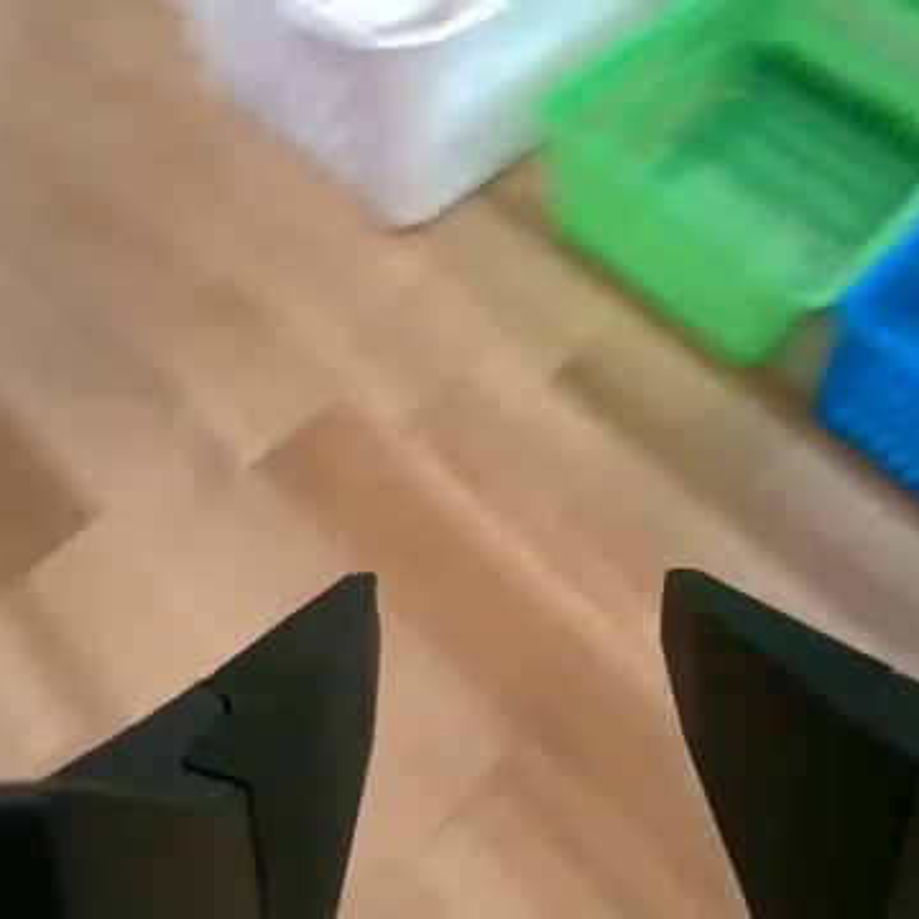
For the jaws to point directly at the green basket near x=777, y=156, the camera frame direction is up.
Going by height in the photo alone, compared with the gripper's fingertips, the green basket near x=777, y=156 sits higher.
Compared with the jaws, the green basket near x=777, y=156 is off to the right.
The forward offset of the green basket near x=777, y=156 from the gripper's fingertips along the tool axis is 0.255 meters.
